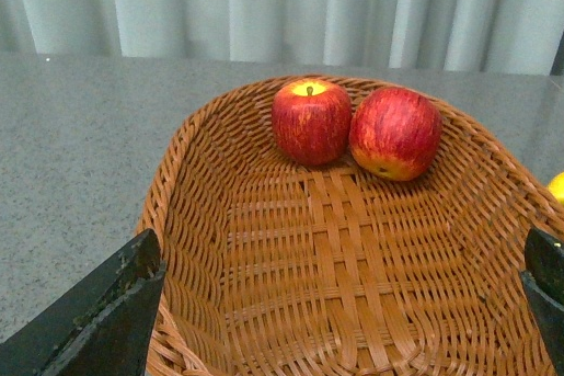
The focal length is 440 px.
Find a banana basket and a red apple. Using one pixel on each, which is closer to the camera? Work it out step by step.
Banana basket: pixel (331, 282), depth ~ 27.2 cm
Red apple: pixel (396, 123), depth ~ 31.9 cm
Comparison: 27.2 < 31.9
Closer: banana basket
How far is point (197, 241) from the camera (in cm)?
26.9
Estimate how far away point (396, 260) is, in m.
0.288
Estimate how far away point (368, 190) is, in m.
0.361
